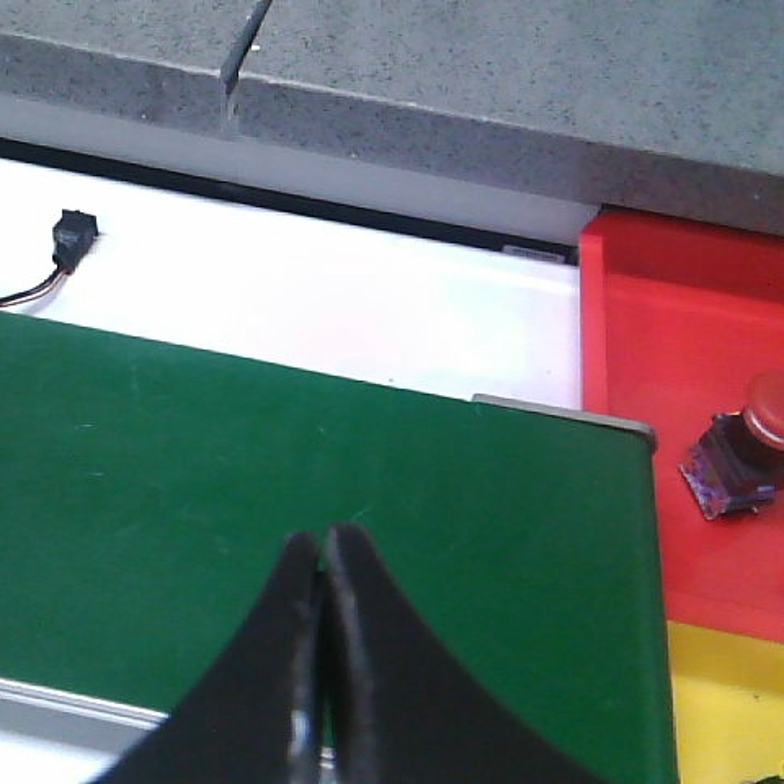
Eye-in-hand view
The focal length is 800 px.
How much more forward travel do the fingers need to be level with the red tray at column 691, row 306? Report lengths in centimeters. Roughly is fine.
36

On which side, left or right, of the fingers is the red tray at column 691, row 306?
right

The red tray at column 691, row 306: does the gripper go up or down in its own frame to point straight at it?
down

